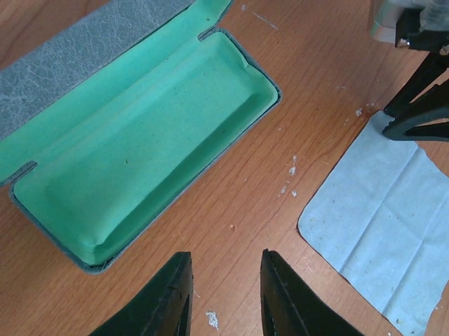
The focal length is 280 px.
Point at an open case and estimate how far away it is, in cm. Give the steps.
Location: (140, 161)
Opposite edges: (32, 220), (252, 60)
Span in the image = sqrt((252 - 32)^2 + (220 - 60)^2) = 272 px
Real span ≈ 16.2 cm
Distance from the camera = focal length * real span / span in the image = 280 * 16.2 / 272 = 16.7 cm
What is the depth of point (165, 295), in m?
0.065
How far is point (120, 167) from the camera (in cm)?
16.8
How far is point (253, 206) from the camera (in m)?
0.190
